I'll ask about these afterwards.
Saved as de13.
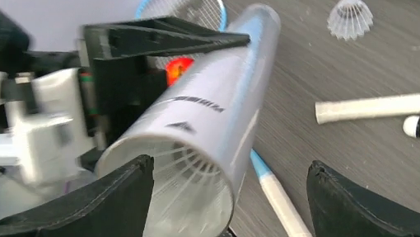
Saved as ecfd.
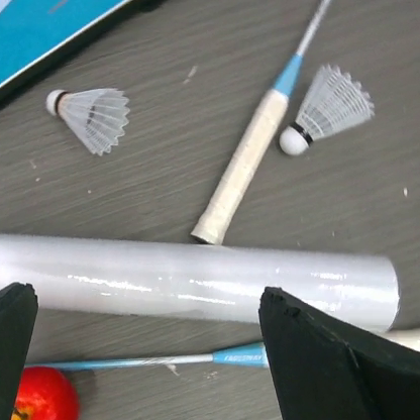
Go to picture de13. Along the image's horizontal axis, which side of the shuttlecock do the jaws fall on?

left

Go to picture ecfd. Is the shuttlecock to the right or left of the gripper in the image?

left

